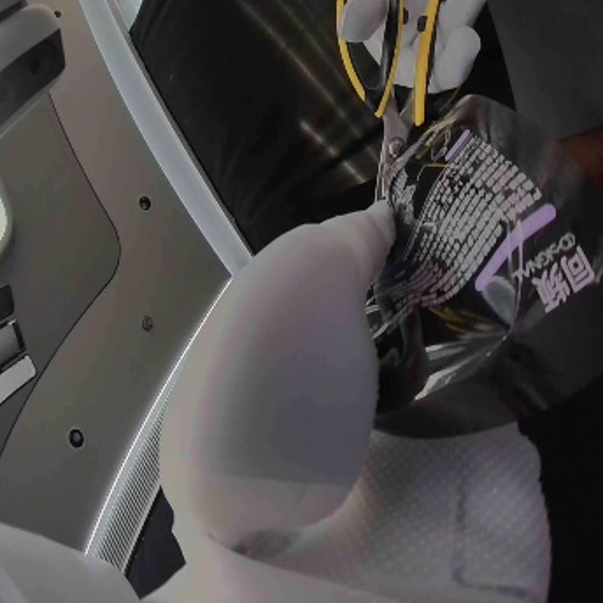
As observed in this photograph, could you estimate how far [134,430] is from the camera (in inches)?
40.17

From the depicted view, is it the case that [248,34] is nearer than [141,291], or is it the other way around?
[248,34]

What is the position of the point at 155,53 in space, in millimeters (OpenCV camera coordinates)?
(-912, -1112, 942)

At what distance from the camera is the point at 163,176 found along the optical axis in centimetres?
120.5

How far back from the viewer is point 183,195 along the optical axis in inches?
51.14

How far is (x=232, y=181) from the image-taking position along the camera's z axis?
1.370m

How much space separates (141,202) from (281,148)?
0.823 m

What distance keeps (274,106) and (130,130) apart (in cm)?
86.2

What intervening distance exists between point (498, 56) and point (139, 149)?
72.55 inches

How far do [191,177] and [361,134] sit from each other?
104.4 centimetres

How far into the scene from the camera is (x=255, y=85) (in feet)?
3.204

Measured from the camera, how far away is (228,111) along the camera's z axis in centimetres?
109.6

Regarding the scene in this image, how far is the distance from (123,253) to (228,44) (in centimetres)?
100.7

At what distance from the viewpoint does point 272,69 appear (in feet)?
2.979

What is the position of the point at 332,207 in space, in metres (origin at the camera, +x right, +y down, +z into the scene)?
(0.167, -0.421, 1.268)

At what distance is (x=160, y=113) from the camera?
113.7 cm

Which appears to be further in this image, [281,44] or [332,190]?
[332,190]

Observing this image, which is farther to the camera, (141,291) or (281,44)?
(141,291)

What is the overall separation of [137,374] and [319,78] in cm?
147.0

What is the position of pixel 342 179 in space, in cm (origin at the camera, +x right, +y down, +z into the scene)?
(20.8, -50.7, 114.4)

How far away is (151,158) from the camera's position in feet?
3.748
